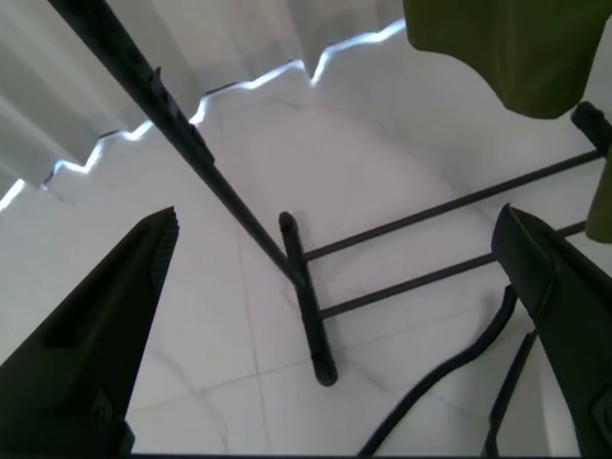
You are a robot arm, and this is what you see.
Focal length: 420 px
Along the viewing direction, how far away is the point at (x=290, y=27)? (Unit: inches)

approx. 45.6 inches

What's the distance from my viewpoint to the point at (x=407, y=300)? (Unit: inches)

approx. 33.5 inches

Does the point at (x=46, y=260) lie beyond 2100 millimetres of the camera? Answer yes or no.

no

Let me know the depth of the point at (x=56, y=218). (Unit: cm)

approx. 124.2 centimetres

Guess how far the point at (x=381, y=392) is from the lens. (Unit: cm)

approx. 78.2 centimetres

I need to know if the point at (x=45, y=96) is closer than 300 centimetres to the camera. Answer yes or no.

yes

